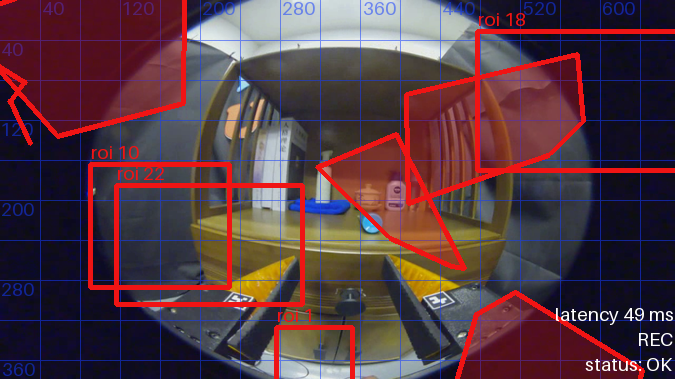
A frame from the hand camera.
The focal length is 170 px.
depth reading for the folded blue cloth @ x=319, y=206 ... 42.1 centimetres
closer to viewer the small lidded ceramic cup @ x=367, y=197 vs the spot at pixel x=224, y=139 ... The small lidded ceramic cup @ x=367, y=197
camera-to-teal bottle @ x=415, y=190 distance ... 51.3 centimetres
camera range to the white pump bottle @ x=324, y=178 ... 49.8 centimetres
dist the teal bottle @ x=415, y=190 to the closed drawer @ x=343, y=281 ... 42.3 centimetres
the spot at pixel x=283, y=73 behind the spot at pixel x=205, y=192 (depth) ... 5.1 centimetres
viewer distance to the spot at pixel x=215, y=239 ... 19.6 centimetres
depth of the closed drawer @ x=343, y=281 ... 18.8 centimetres
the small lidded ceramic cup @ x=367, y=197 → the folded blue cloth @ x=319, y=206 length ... 13.9 centimetres
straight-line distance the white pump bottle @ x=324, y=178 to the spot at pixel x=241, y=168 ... 23.7 centimetres
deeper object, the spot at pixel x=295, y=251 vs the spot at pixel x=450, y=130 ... The spot at pixel x=450, y=130
